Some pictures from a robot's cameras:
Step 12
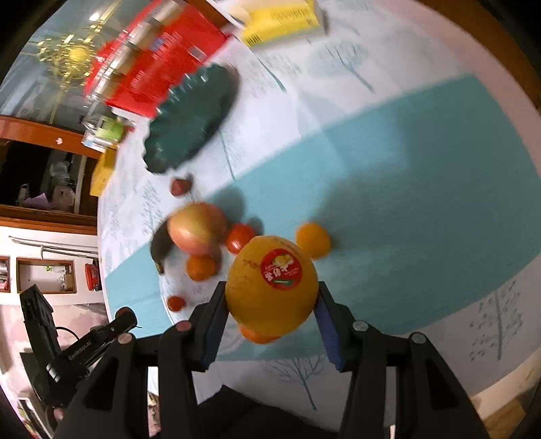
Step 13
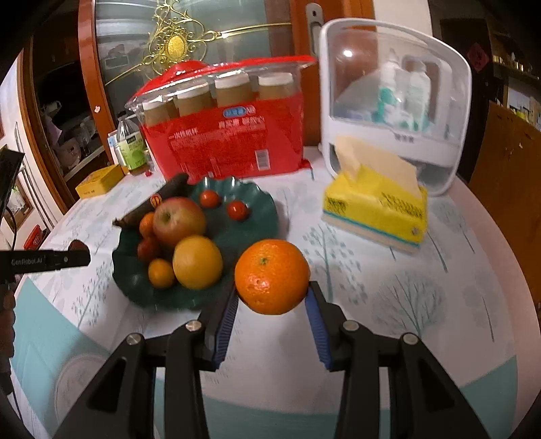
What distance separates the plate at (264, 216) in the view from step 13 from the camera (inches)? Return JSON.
{"answer_in": 10.6}
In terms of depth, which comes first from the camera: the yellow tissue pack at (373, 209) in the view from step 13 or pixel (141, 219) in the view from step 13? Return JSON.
{"answer": "yellow tissue pack at (373, 209) in the view from step 13"}
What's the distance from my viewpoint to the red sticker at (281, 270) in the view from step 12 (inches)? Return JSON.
{"answer_in": 3.6}
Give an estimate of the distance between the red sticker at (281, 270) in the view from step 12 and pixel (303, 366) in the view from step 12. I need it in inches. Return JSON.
{"answer_in": 6.6}
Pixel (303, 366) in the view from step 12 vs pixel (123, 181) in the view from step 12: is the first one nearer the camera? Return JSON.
{"answer": true}
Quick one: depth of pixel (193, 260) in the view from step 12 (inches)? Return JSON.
{"answer_in": 9.3}
